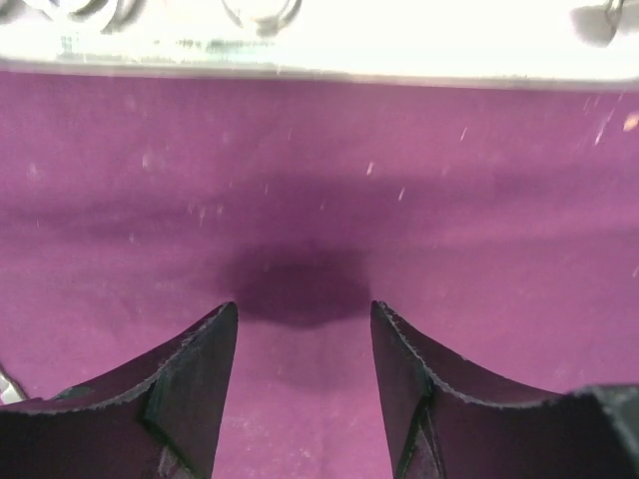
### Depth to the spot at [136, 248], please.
~14.2 centimeters.

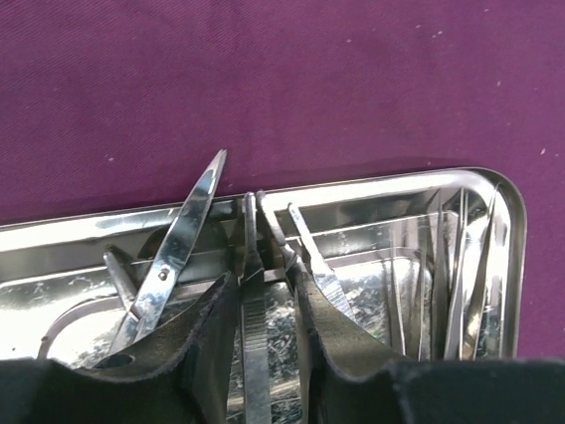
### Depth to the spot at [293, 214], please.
~15.1 centimeters.

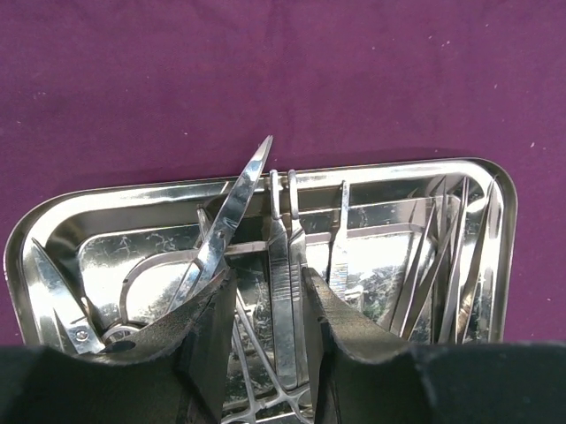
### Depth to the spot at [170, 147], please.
~15.3 centimeters.

